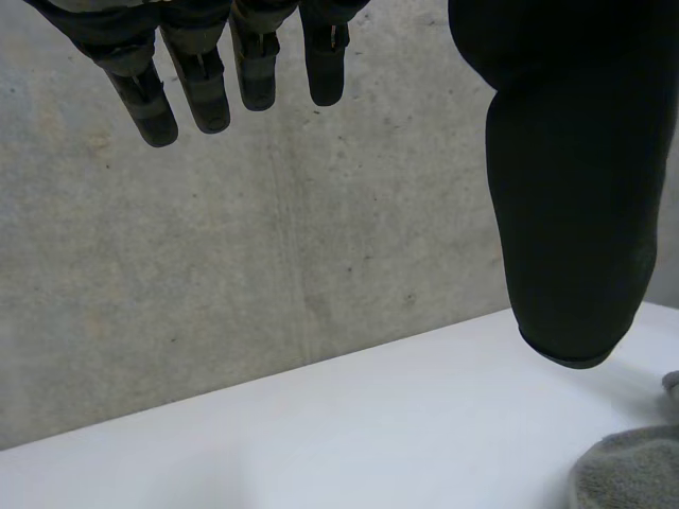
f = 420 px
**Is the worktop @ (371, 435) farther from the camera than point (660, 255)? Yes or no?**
No

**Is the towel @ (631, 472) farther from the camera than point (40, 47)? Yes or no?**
No

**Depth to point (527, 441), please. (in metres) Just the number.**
0.488

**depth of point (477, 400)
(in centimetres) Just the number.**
58.2

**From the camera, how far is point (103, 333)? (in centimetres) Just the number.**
62.0

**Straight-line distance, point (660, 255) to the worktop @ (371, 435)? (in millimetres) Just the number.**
948

